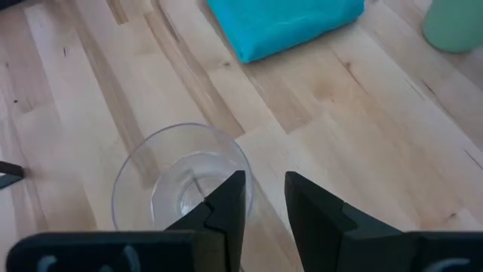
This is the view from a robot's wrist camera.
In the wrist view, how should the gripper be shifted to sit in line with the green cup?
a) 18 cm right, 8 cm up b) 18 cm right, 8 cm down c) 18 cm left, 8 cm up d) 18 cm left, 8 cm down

a) 18 cm right, 8 cm up

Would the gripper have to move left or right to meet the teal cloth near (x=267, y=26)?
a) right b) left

a) right

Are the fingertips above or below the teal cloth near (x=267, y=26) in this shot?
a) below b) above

a) below

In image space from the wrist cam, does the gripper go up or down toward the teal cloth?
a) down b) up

b) up

